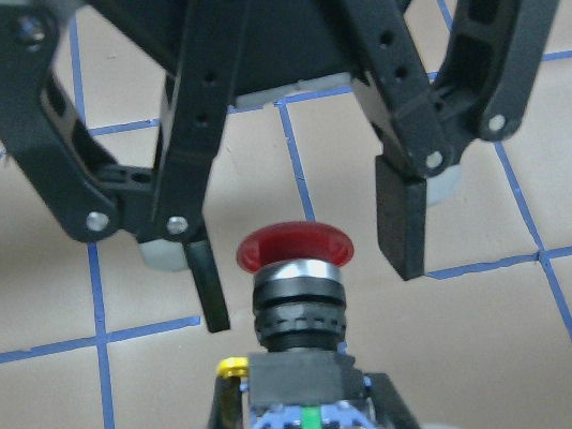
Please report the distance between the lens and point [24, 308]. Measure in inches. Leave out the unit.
19.8
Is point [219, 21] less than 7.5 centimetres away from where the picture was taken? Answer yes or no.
No.
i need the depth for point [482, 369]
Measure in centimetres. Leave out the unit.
50.1
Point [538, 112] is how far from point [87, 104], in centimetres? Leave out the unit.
54.5
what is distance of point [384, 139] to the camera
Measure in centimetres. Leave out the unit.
15.6
